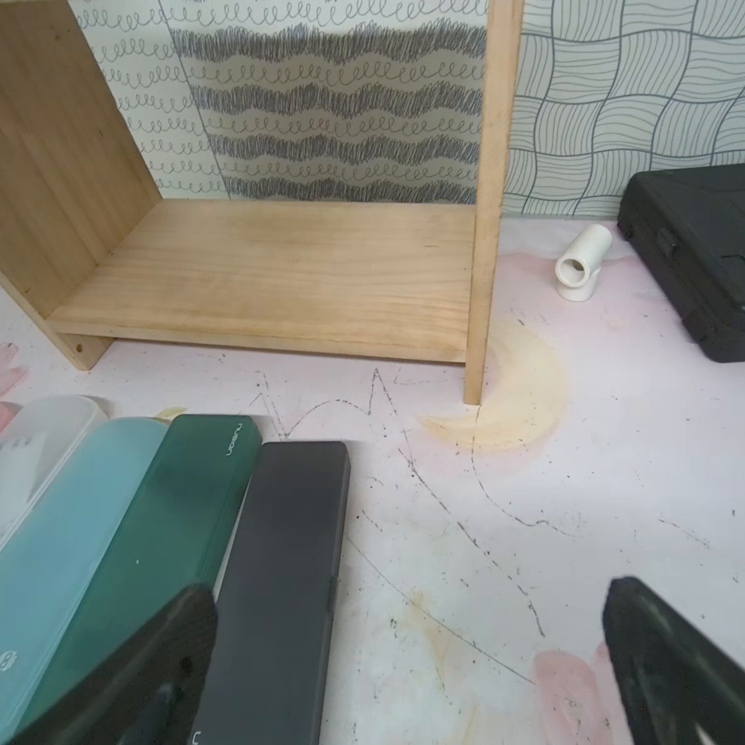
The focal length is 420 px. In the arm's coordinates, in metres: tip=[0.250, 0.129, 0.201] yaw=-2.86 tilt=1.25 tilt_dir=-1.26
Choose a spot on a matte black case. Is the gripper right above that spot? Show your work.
Matte black case: pixel (269, 663)
Spot straight below the gripper: (427, 725)
Gap right in the image: about -0.087 m
Gap up in the image: about 0.022 m
Image right, in the arm's axes = (cos(yaw), sin(yaw)) = (cos(-2.86), sin(-2.86)) = (-0.961, -0.278)
Image up, in the arm's axes = (-sin(yaw), cos(yaw)) = (0.278, -0.961)
Move = gap right * image right + gap up * image up = -0.087 * (-0.961, -0.278) + 0.022 * (0.278, -0.961) = (0.090, 0.003) m
Goal = tip + move = (0.250, 0.129) + (0.090, 0.003) = (0.340, 0.132) m
Length of the move = sqrt(0.090^2 + 0.003^2) = 0.090 m
Lined up (within 0.02 m)? 0.090 >= 0.02, so no
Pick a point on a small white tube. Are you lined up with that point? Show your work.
Small white tube: pixel (579, 265)
Spot straight below the gripper: (427, 725)
Gap right in the image: about 0.161 m
Gap up in the image: about 0.331 m
Image right, in the arm's axes = (cos(yaw), sin(yaw)) = (cos(-2.86), sin(-2.86)) = (-0.961, -0.278)
Image up, in the arm's axes = (-sin(yaw), cos(yaw)) = (0.278, -0.961)
Move = gap right * image right + gap up * image up = 0.161 * (-0.961, -0.278) + 0.331 * (0.278, -0.961) = (-0.063, -0.363) m
Goal = tip + move = (0.250, 0.129) + (-0.063, -0.363) = (0.187, -0.234) m
Length of the move = sqrt((-0.063)^2 + (-0.363)^2) = 0.368 m
Lined up (within 0.02 m)? 0.368 >= 0.02, so no
